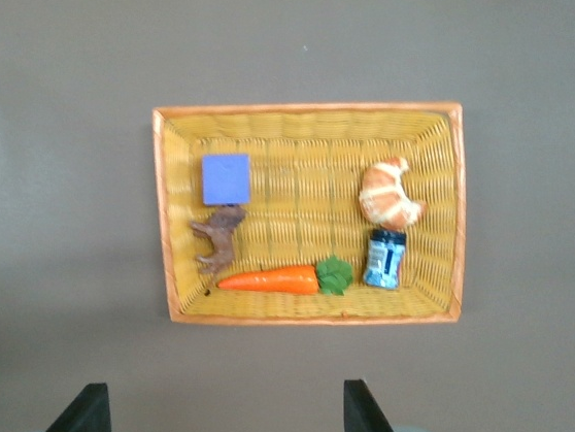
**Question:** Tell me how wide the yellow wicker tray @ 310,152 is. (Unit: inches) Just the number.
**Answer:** 16

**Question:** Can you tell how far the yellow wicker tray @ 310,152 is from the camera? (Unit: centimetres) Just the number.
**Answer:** 57

